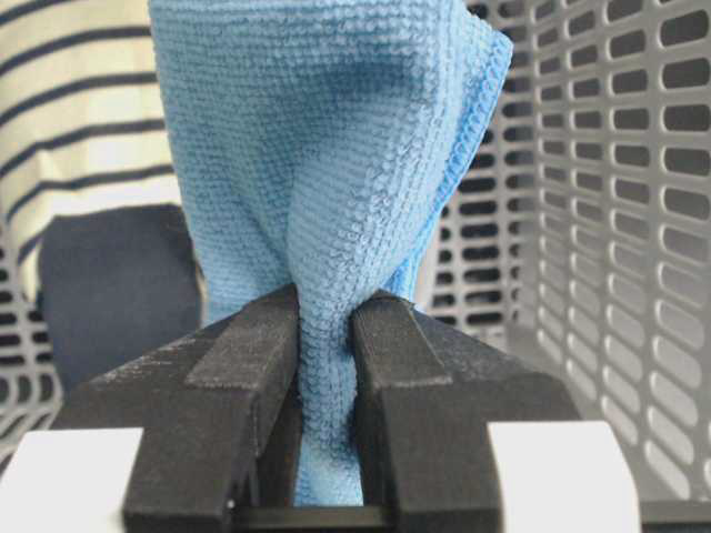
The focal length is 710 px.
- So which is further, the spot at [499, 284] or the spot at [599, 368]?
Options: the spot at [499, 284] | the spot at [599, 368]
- the spot at [499, 284]
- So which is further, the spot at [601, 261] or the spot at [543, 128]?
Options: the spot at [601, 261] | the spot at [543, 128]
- the spot at [543, 128]
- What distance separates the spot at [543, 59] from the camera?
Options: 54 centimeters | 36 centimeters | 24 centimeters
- 36 centimeters
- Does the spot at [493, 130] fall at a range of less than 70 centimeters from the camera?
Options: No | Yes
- Yes
